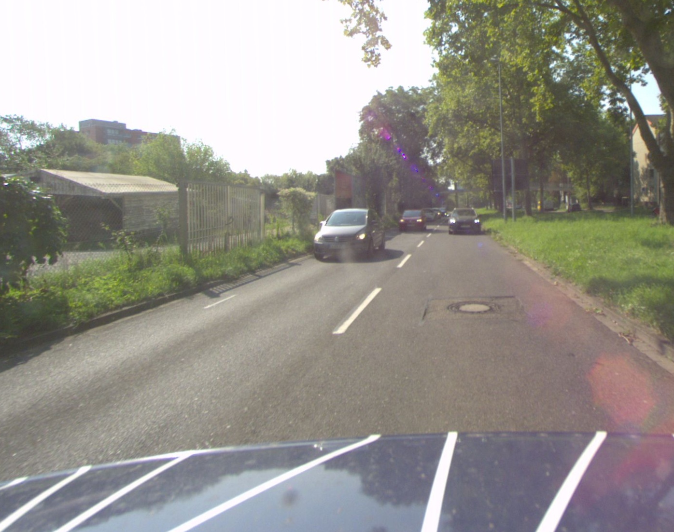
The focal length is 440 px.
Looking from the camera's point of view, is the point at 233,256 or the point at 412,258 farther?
the point at 412,258

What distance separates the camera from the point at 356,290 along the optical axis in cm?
936

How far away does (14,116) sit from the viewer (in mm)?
92807

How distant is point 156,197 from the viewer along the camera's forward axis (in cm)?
2128

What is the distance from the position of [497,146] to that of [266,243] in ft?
100

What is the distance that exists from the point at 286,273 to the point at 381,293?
4.25 m

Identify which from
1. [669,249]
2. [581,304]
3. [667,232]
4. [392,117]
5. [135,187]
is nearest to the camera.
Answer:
[581,304]

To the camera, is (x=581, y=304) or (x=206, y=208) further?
(x=206, y=208)

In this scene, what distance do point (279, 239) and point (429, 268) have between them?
668cm

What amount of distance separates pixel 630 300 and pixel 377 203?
27042 millimetres

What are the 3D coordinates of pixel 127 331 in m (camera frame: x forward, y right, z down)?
(7.66, -2.86, 0.89)

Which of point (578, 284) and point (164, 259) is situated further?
point (164, 259)

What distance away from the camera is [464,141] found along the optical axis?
34.9 meters

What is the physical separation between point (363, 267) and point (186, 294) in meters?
4.87

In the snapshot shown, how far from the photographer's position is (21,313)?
309 inches

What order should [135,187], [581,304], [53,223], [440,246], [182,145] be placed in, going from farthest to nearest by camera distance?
[182,145]
[135,187]
[440,246]
[53,223]
[581,304]

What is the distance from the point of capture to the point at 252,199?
48.9 ft

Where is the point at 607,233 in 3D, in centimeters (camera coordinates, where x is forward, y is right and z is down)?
(1679, 1167, -127)

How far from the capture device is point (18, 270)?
763cm

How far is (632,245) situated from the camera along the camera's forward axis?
11013mm

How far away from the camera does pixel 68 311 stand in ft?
25.0

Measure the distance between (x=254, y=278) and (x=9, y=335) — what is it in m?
5.55

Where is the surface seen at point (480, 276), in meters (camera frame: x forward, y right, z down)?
(11.58, 3.96, 0.32)
